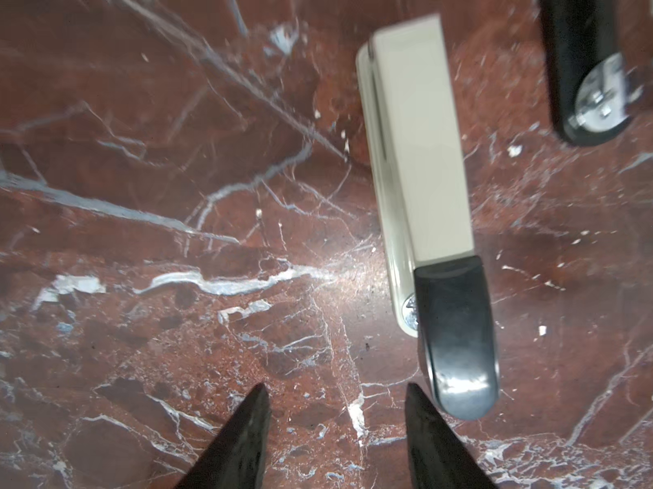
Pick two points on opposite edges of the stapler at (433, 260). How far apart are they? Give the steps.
Real span ≈ 14.1 cm
Edge pixels: (392, 26), (461, 419)
Span in pixels = √((461 - 392)² + (419 - 26)²) = 399 px
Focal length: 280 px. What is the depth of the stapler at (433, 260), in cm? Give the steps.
Depth = focal length · real span / span in pixels = 280 · 14.1 / 399 = 9.9 cm
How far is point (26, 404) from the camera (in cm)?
21.2
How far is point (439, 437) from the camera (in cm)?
6.9
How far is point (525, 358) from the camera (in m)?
0.188
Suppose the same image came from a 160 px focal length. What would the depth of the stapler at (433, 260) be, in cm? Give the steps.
Depth = focal length · real span / span in pixels = 160 · 14.1 / 399 = 5.7 cm
